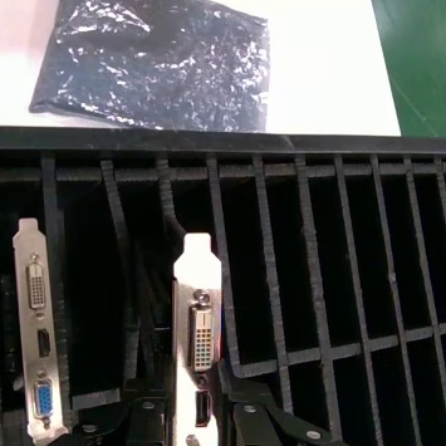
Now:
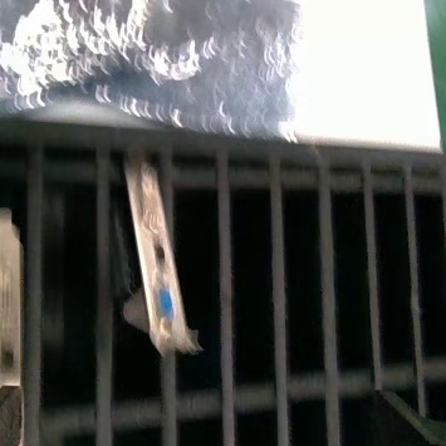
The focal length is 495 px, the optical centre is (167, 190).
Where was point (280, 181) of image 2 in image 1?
[264, 173]
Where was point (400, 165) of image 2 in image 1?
[367, 154]
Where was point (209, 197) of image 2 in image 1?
[202, 192]
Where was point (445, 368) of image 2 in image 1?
[424, 333]
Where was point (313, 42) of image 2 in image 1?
[279, 52]
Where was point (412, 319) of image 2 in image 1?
[391, 291]
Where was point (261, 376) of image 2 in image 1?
[262, 351]
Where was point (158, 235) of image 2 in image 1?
moved
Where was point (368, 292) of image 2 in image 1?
[350, 268]
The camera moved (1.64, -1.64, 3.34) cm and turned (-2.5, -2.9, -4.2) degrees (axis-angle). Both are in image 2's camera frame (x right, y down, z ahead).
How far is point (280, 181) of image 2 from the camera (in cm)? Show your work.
Match in image 1: (264, 173)
Lens distortion: small
Without the rotation = (264, 173) rotated by (2.5, 2.9, 4.2) degrees = (292, 159)
Shift in y = 159 - 181 = -22 px
Pixels from centre = 159 - 190 = -31 px
Depth = (focal length * move down - pixels from centre * move ahead) / shift = (495 * (-1.64) - (-31) * 3.34) / (-22) = (-811.8 - (-103.54)) / (-22) = -708.26 / (-22) = 32.2 cm
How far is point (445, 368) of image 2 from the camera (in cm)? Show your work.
Match in image 1: (424, 333)
Lens distortion: small
Without the rotation = (424, 333) rotated by (2.5, 2.9, 4.2) degrees = (442, 333)
Shift in y = 333 - 368 = -35 px
Pixels from centre = 333 - 190 = 143 px
Depth = (focal length * move down - pixels from centre * move ahead) / shift = (495 * (-1.64) - 143 * 3.34) / (-35) = (-811.8 - 477.62) / (-35) = -1289.42 / (-35) = 36.8 cm
